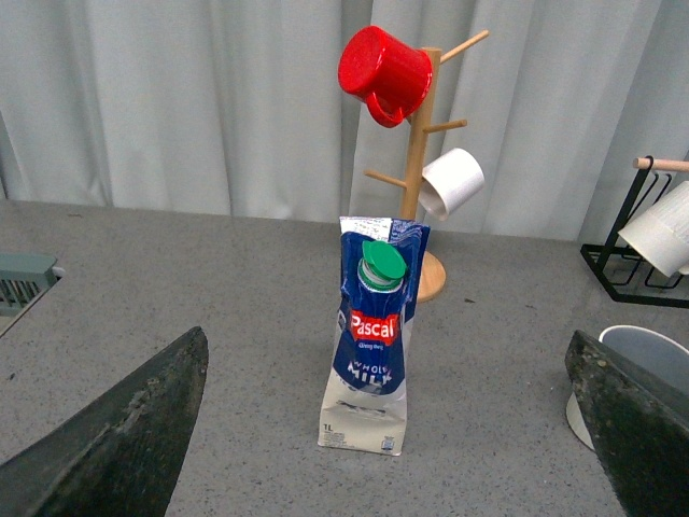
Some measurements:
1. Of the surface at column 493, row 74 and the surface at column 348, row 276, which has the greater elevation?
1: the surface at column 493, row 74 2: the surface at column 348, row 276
1
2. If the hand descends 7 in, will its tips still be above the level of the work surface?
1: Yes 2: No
1
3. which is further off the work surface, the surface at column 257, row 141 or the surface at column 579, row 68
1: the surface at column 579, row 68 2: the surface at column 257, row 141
1
